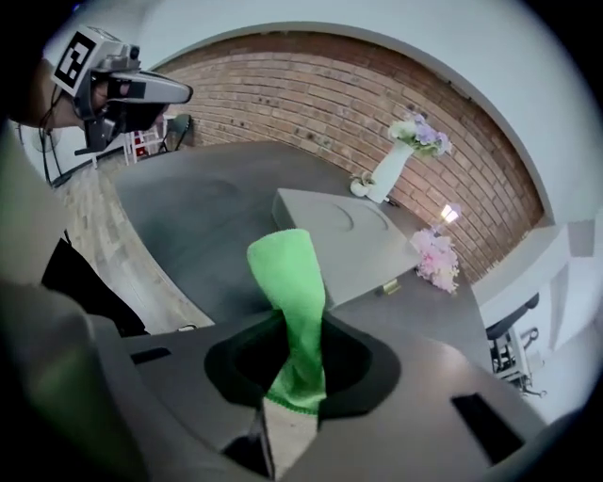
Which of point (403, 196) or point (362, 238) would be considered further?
point (403, 196)

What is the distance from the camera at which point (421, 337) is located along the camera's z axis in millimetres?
160

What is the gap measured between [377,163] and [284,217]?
67.8 cm

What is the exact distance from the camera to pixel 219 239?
0.168 m

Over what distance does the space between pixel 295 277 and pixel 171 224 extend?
0.631 feet

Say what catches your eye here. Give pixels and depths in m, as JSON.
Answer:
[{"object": "cloth", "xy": [286, 283], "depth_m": 0.099}]

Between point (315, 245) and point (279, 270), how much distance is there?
0.057 meters

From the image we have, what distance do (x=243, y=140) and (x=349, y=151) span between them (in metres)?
0.715

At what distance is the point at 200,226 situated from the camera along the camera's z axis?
0.559 feet

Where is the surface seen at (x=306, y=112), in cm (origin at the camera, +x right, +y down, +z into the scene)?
(1.1, -68.5, 59.5)

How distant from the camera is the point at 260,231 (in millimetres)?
203

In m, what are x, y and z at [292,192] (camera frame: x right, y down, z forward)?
(-0.018, -0.077, 0.211)

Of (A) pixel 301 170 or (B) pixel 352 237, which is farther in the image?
(A) pixel 301 170

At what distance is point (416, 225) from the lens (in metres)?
0.532

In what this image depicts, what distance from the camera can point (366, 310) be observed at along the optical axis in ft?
0.567

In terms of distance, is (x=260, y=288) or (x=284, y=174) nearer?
(x=260, y=288)

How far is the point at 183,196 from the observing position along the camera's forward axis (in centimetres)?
19.6

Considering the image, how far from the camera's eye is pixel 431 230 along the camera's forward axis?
45.7cm
